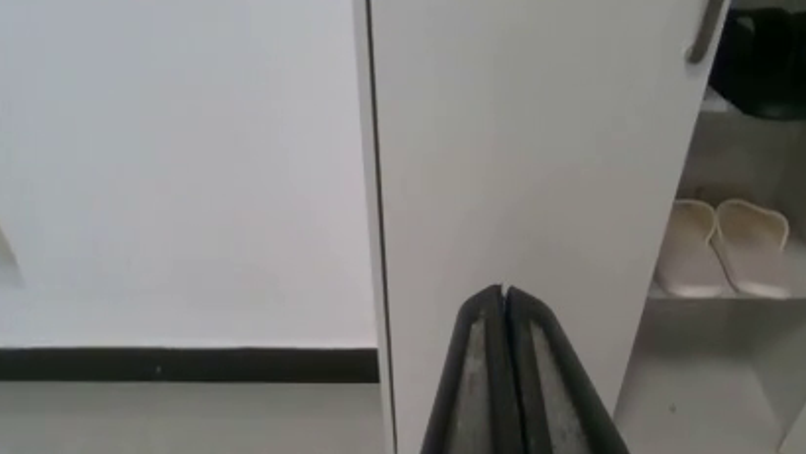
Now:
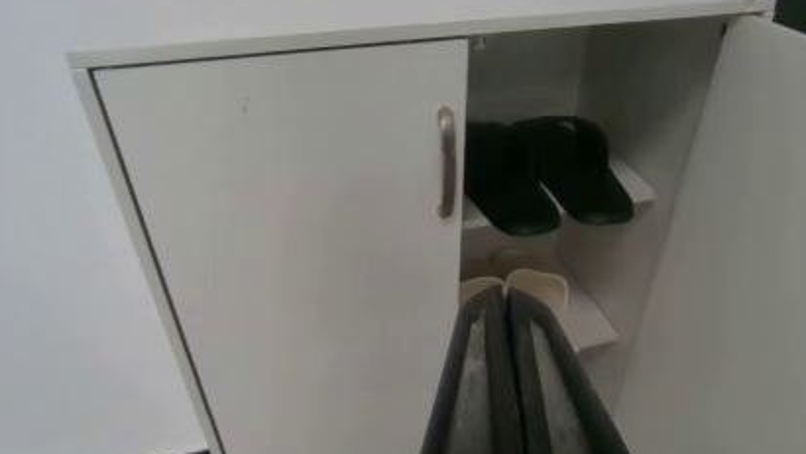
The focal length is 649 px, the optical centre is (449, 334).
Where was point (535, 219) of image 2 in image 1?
[791, 99]
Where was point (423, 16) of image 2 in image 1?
out of view
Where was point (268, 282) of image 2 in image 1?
[492, 104]
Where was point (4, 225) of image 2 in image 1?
[232, 65]
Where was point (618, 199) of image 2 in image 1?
out of view
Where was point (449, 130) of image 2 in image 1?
out of view
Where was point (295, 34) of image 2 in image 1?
out of view
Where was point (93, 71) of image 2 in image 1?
out of view
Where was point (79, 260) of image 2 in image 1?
[290, 115]
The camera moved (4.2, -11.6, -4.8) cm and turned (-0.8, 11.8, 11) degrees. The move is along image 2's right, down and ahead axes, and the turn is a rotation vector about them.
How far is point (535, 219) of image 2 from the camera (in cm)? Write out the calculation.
In image 1: (791, 99)
Lens distortion: small
Without the rotation = (791, 99) rotated by (0.8, -11.8, -11) degrees = (590, 62)
Parallax in y = 62 − 219 = -157 px
Pixels from centre = 62 − 334 = -272 px
Depth = (focal length × move down − pixels from centre × move ahead) / parallax = (649 × (-11.6) − (-272) × (-4.8)) / (-157) = (-7528.4 − 1305.6) / (-157) = -8834 / (-157) = 56.3 cm
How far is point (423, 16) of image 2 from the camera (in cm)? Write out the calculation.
In image 1: out of view, so can't triangulate
Estimated depth ≈ 39.5 cm
